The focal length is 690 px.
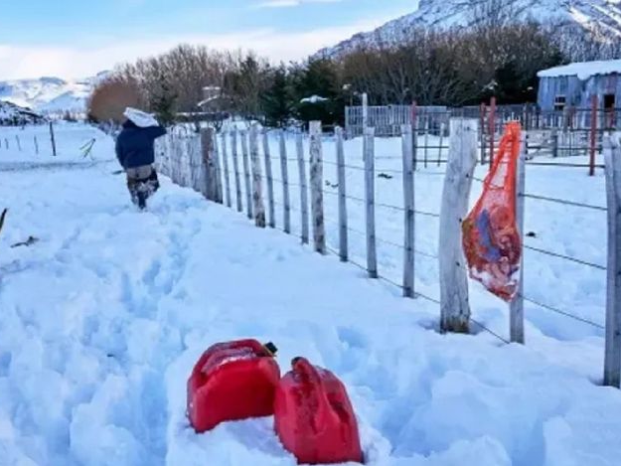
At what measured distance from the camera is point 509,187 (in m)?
3.80

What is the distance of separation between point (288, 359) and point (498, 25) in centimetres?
5954

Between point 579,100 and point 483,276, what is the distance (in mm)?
31857

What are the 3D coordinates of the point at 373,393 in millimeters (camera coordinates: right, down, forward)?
(328, 842, 3607)

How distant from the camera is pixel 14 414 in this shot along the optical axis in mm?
3620

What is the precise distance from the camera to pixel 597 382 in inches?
141

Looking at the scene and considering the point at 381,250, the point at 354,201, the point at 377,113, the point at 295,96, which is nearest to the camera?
the point at 381,250

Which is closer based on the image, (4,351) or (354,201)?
(4,351)

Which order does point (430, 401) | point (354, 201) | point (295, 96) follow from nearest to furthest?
point (430, 401) → point (354, 201) → point (295, 96)

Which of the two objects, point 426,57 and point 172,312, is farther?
point 426,57

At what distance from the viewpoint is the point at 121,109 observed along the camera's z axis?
70.3m

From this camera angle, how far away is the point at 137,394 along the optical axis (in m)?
3.84

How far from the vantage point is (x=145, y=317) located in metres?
5.30

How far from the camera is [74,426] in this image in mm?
3412

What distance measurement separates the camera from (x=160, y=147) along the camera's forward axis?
73.2 ft

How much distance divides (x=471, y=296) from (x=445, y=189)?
5.59 feet

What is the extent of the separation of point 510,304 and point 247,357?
5.85 feet

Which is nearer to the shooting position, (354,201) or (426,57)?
(354,201)

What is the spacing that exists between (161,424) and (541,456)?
1824 mm

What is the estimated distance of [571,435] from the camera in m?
2.92

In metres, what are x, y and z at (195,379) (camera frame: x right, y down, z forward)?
(-0.53, 0.68, 3.20)

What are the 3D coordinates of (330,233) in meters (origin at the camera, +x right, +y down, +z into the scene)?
(0.31, 0.00, 10.64)

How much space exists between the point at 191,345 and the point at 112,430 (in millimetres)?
1144
